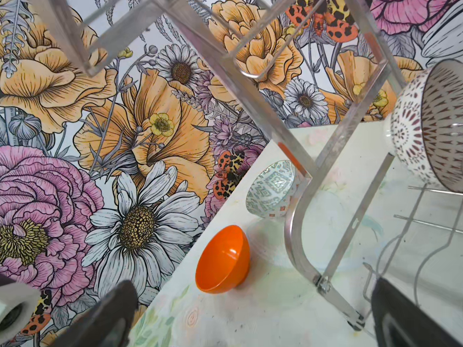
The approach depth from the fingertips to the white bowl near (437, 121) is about 19 centimetres.
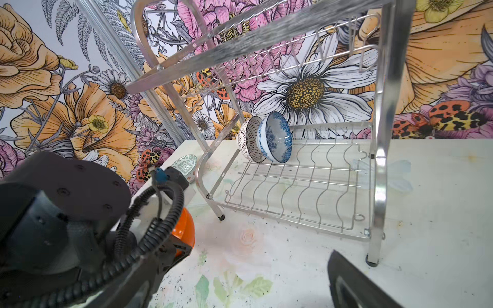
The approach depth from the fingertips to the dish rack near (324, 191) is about 25 centimetres.
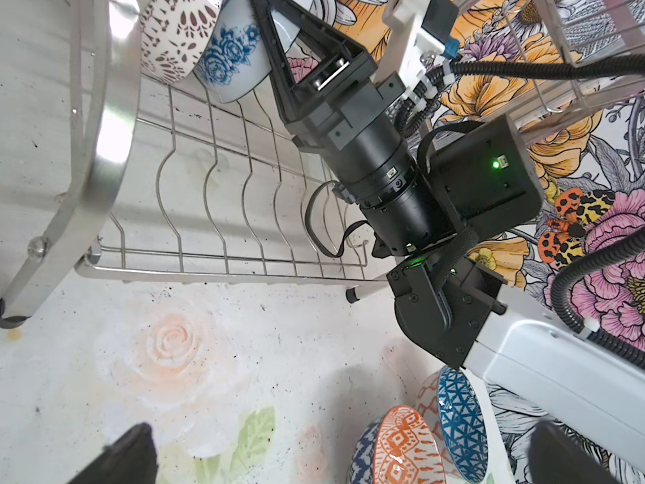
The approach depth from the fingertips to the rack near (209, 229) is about 23 centimetres.
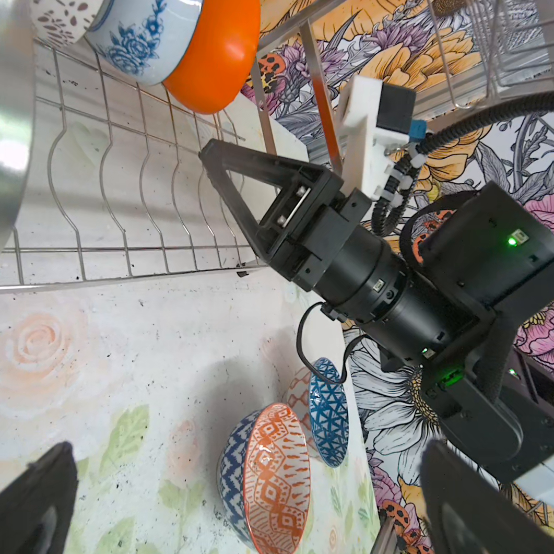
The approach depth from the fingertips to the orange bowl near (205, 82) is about 21 centimetres.
